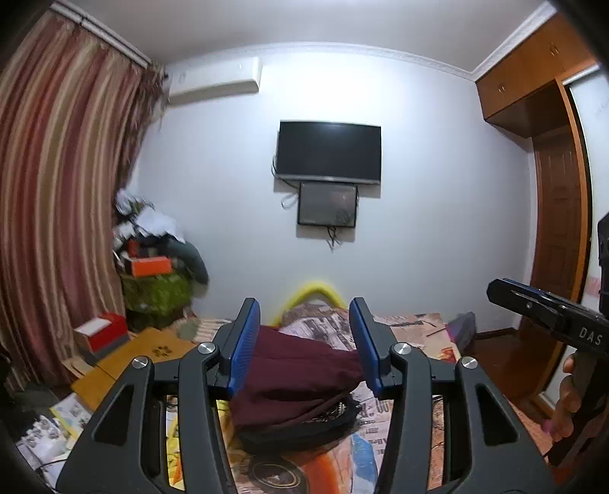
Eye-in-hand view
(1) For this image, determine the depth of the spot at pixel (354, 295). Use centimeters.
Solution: The camera is 167.5 centimeters from the spot at pixel (354, 295).
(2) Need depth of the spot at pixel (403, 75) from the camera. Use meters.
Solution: It's about 1.444 meters away.
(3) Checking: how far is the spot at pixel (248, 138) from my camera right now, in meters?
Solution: I'd say 1.594 meters.
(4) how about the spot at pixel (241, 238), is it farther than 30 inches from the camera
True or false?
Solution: true
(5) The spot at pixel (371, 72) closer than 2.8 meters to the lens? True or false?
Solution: true
